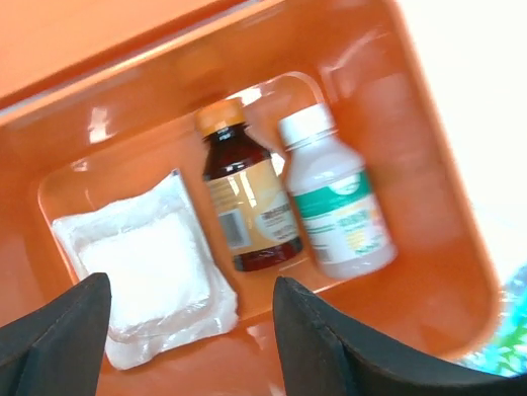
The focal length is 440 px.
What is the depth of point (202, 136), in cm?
26.2
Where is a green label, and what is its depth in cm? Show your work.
Pixel: (343, 192)
Edge pixels: (298, 209), (368, 183)
Apparent size = √((368 - 298)² + (209 - 183)²) = 75 px
True size ≈ 4.1 cm
Distance from the camera = focal length · true size / apparent size = 440 · 4.1 / 75 = 24.1 cm
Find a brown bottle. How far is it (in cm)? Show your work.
Pixel: (245, 187)
Edge pixels: (216, 104), (272, 264)
Apparent size = √((272 - 216)² + (264 - 104)²) = 170 px
True size ≈ 9.8 cm
Distance from the camera = focal length · true size / apparent size = 440 · 9.8 / 170 = 25.4 cm
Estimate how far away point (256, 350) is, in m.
0.256
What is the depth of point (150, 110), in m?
0.246
